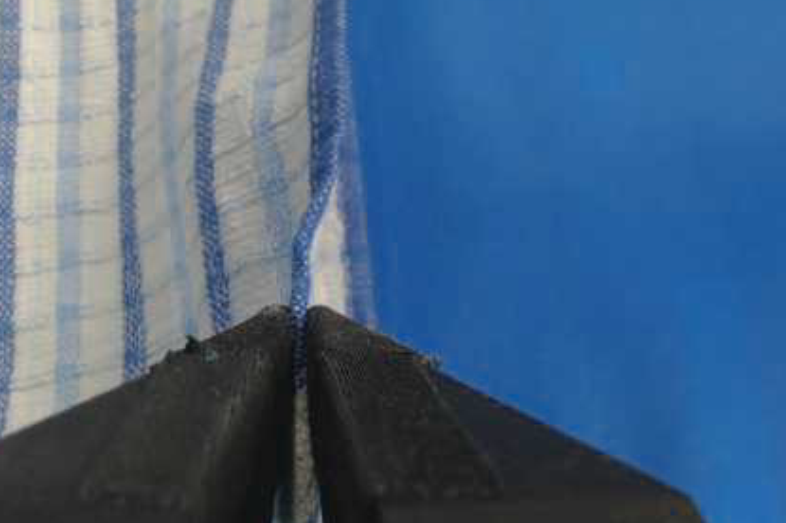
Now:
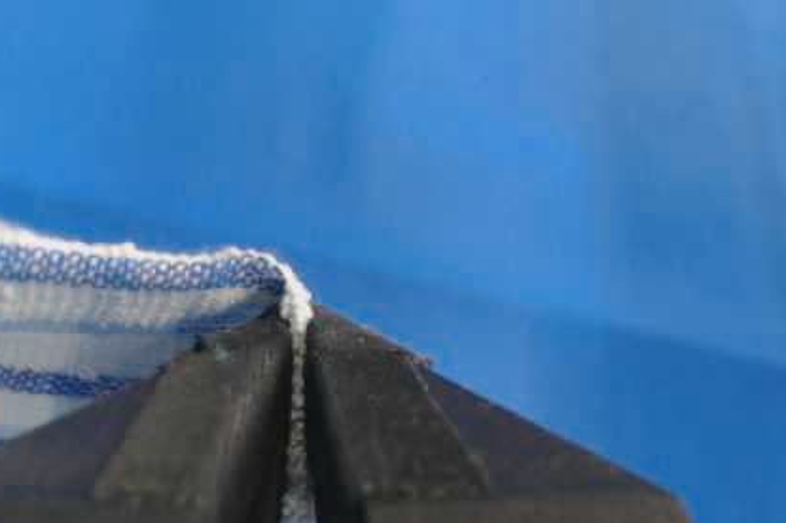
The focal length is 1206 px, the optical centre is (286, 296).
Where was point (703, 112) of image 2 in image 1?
out of view
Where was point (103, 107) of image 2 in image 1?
out of view
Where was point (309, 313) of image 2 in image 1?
moved
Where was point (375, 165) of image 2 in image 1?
out of view
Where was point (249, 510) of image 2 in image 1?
on the gripper
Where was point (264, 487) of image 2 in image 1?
on the gripper
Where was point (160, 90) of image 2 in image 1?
out of view
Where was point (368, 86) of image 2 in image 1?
out of view
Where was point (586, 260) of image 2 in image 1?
out of view
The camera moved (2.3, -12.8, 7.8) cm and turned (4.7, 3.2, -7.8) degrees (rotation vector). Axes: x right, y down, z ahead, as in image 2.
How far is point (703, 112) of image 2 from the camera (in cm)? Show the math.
Match in image 1: out of view, so can't triangulate
Estimated depth ≈ 35.1 cm
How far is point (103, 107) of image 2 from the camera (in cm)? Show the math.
Match in image 1: out of view, so can't triangulate
Estimated depth ≈ 27.9 cm
